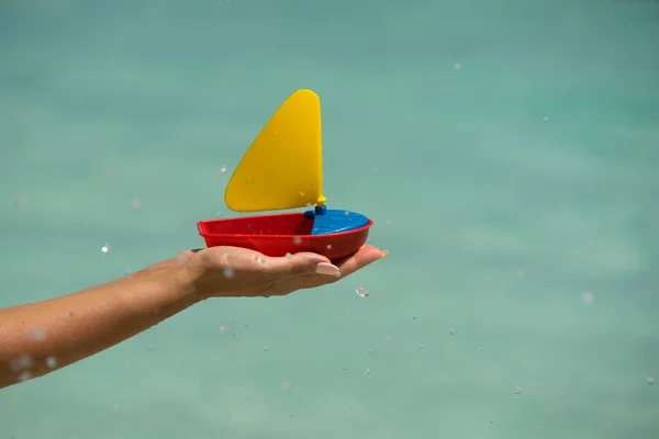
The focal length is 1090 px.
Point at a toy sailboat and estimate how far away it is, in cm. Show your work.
Position in the image: (286, 189)
Edges: (283, 255), (294, 92)
Size in the image = sqrt((294 - 283)**2 + (255 - 92)**2) = 163 px
True size ~ 14.5 cm
Distance = focal length * true size / size in the image = 1090 * 14.5 / 163 = 97.0 cm
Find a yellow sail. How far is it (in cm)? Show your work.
Position in the image: (282, 160)
Edges: (253, 211), (317, 97)
Size in the image = sqrt((317 - 253)**2 + (211 - 97)**2) = 131 px
True size ~ 11.7 cm
Distance = focal length * true size / size in the image = 1090 * 11.7 / 131 = 97.4 cm
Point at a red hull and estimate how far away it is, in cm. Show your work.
Position in the image: (280, 236)
Edges: (199, 229), (364, 243)
Size in the image = sqrt((364 - 199)**2 + (243 - 229)**2) = 166 px
True size ~ 13.9 cm
Distance = focal length * true size / size in the image = 1090 * 13.9 / 166 = 91.3 cm
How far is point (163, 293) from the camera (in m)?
0.861
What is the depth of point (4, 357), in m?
0.806
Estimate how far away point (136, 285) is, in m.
0.856
